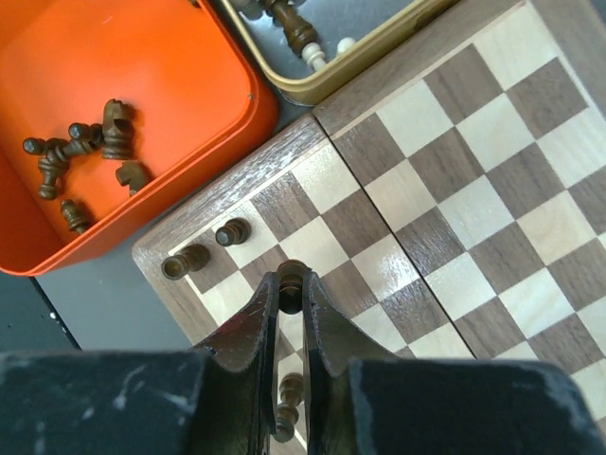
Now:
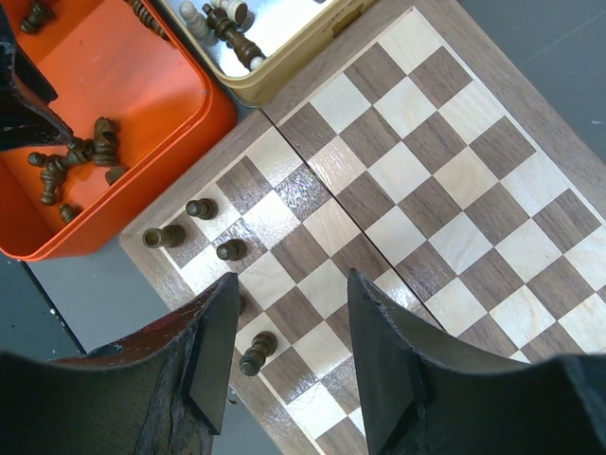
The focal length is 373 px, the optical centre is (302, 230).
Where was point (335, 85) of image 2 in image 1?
[411, 95]
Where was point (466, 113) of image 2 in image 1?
[571, 148]
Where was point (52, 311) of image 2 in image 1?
[52, 315]
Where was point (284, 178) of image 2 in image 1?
[334, 204]
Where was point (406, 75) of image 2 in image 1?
[503, 91]
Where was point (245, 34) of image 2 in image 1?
[299, 9]
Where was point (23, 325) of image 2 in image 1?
[19, 327]
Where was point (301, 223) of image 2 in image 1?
[350, 259]
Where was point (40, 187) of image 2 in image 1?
[38, 178]
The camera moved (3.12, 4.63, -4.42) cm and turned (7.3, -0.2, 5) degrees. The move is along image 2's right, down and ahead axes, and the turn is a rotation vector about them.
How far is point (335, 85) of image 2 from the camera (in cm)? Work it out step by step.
Same point in image 1: (411, 95)
Lens distortion: small
With the camera's turn undone = (411, 95) rotated by (-7.3, 0.2, -5) degrees = (399, 138)
Shift in x = 399 − 335 = 64 px
Pixels from centre = 399 − 302 = 97 px
Depth = (focal length × move right − pixels from centre × move ahead) / shift = (373 × 3.12 − 97 × (-4.42)) / 64 = (1163.76 − (-428.74)) / 64 = 1592.5 / 64 = 24.9 cm
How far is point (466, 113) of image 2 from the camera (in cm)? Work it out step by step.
Same point in image 1: (571, 148)
Lens distortion: small
With the camera's turn undone = (571, 148) rotated by (-7.3, 0.2, -5) degrees = (561, 174)
Shift in x = 561 − 466 = 95 px
Pixels from centre = 561 − 302 = 259 px
Depth = (focal length × move right − pixels from centre × move ahead) / shift = (373 × 3.12 − 259 × (-4.42)) / 95 = (1163.76 − (-1144.78)) / 95 = 2308.54 / 95 = 24.3 cm
